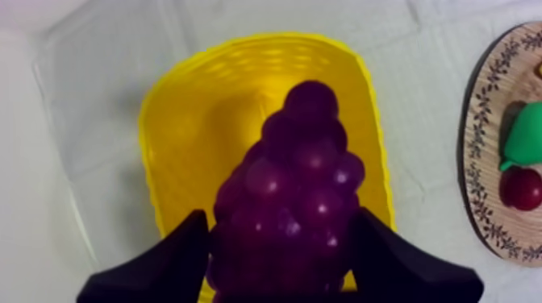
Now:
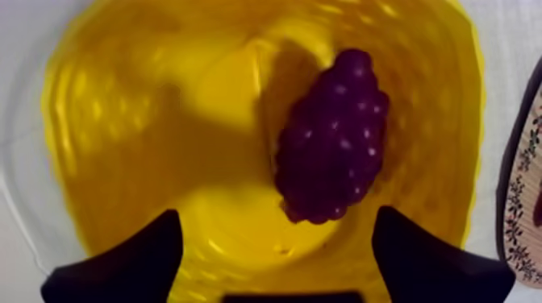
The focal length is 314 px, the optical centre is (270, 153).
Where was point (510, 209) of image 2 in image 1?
[473, 192]
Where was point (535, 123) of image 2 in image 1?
[476, 119]
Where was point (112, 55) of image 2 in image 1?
[174, 101]
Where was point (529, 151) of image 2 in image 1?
[477, 141]
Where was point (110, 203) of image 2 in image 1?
[172, 190]
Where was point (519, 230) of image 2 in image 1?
[488, 209]
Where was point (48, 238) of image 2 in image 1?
[110, 250]
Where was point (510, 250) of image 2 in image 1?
[484, 228]
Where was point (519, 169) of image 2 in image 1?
[471, 157]
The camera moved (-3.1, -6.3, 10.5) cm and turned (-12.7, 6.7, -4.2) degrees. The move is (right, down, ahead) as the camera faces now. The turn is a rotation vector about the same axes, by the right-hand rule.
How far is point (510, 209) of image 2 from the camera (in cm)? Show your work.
Match in image 1: (473, 192)
Lens distortion: too large to triangulate
Estimated depth ≈ 22.4 cm
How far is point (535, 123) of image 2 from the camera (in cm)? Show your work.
Match in image 1: (476, 119)
Lens distortion: too large to triangulate
Estimated depth ≈ 19.8 cm
